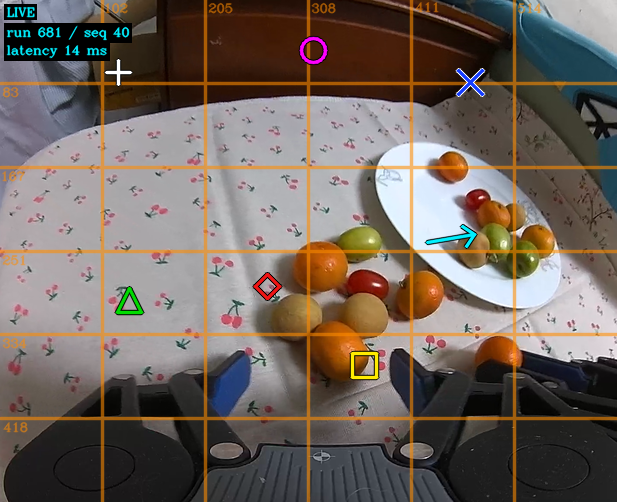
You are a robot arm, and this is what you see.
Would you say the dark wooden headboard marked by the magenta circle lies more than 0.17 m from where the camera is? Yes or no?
Yes.
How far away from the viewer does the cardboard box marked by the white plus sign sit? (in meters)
0.407 m.
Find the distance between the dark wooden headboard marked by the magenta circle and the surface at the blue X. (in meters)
0.245 m.
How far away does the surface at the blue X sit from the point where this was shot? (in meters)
0.406 m.
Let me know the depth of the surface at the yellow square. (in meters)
0.158 m.
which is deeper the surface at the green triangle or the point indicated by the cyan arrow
The point indicated by the cyan arrow.
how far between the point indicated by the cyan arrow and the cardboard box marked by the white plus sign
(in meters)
0.554 m.
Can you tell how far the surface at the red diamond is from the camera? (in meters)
0.203 m.
